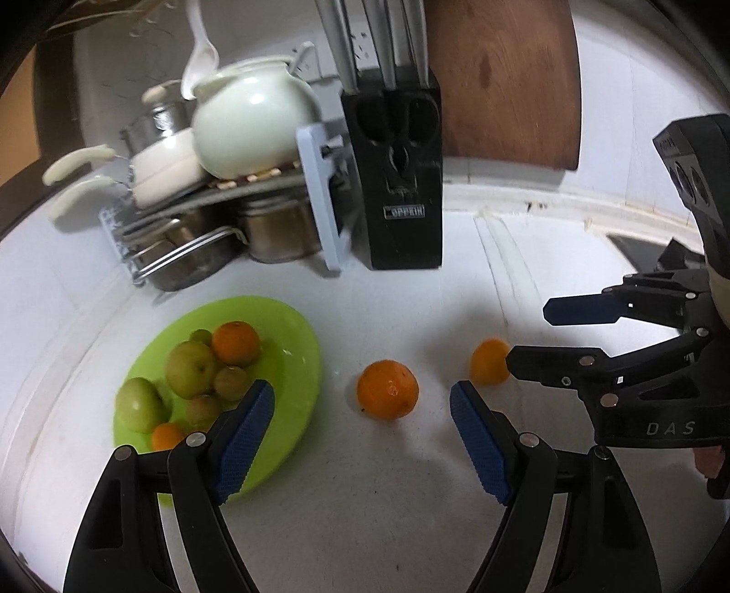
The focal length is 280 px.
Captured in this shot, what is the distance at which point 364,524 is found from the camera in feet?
0.425

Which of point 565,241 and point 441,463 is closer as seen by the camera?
point 441,463

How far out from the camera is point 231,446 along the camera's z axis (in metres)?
0.072

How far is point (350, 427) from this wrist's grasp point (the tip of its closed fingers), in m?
0.071

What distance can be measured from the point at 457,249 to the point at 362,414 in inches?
9.62

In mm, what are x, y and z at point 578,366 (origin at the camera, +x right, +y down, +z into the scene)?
(89, 23, 88)

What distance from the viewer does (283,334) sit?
242mm

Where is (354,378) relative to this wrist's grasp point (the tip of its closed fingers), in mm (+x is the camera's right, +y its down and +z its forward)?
(-5, 19, 84)

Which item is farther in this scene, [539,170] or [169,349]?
[539,170]

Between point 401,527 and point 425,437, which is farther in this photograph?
point 425,437

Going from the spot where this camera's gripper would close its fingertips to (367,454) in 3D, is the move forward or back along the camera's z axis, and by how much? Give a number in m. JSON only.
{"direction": "forward", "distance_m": 0.035}

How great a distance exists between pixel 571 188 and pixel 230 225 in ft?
1.831

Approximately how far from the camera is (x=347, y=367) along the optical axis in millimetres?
224

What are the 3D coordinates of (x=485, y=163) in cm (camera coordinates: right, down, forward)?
(19.8, -23.5, 37.5)

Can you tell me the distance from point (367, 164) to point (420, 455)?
0.832 feet

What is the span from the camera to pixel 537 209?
0.388 m

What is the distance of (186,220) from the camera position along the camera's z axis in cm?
31.0

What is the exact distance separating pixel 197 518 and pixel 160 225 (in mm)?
372

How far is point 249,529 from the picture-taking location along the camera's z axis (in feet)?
0.418

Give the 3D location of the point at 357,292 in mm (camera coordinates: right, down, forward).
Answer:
(-5, -18, 298)

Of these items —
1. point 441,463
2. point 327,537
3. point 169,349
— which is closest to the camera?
point 327,537

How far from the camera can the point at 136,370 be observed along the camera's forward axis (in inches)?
8.69

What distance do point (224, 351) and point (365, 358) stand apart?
11.7 centimetres

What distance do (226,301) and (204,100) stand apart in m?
0.226

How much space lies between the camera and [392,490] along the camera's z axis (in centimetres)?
14.5

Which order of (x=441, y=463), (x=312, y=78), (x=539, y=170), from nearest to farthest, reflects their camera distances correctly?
(x=441, y=463) < (x=312, y=78) < (x=539, y=170)

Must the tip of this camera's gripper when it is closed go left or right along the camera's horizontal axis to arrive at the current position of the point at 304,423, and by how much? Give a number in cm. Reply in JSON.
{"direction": "left", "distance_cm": 3.7}
